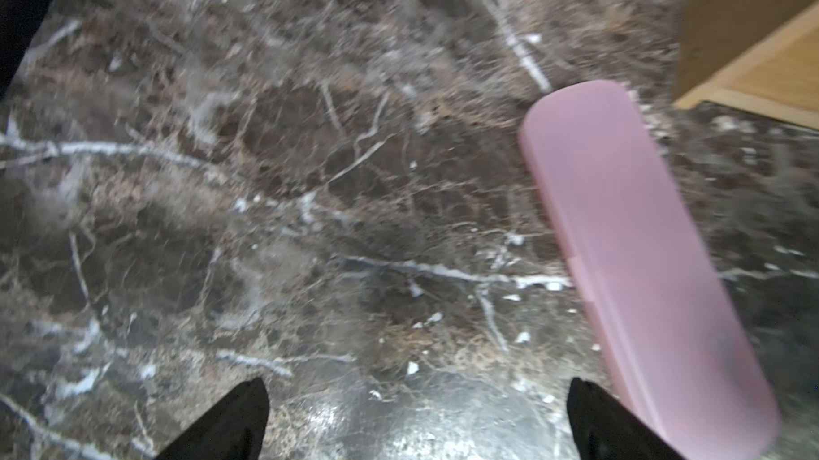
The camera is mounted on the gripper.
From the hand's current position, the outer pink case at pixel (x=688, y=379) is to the right.
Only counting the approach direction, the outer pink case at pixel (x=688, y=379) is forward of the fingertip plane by 2 in.
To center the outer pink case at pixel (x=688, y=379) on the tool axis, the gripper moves 6 in to the right and 2 in down.
